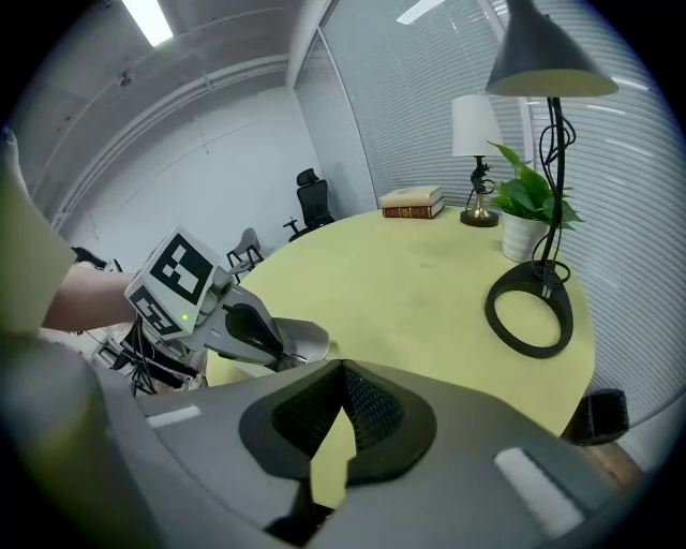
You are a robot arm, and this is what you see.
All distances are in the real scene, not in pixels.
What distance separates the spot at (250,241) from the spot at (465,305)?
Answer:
Approx. 215.2 cm.
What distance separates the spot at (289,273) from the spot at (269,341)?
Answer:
Approx. 30.1 cm.
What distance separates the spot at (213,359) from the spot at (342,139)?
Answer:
Approx. 179.3 cm.
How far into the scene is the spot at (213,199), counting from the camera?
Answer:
Approx. 177.4 cm.
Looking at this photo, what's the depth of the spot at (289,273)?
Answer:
Approx. 49.1 cm.
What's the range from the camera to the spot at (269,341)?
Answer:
Approx. 21.4 cm.
